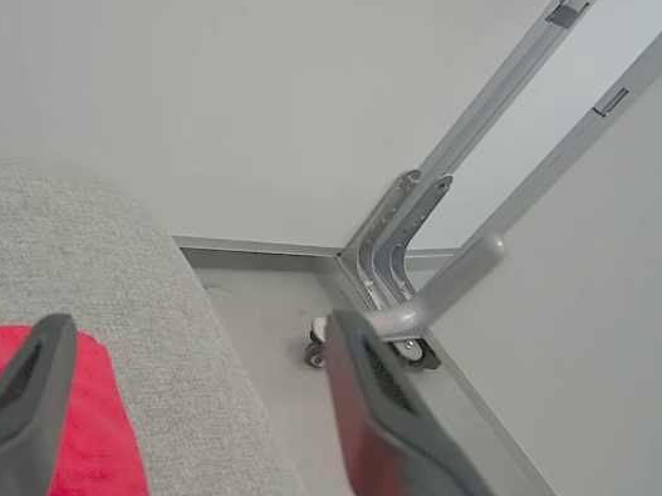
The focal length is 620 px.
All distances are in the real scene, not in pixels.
Point (408, 474) and point (400, 192) sit about 0.728 m from each other.
The depth at point (50, 49) is 0.470 m.
In camera coordinates, point (368, 474) has a depth of 0.087 m.
